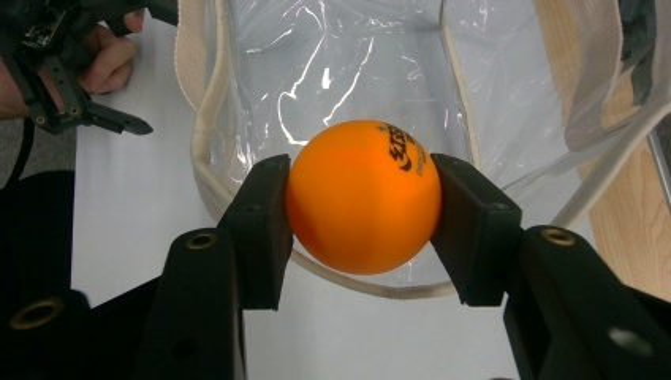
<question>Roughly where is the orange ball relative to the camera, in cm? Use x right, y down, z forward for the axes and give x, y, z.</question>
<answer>(0.6, 0.3, 8.3)</answer>
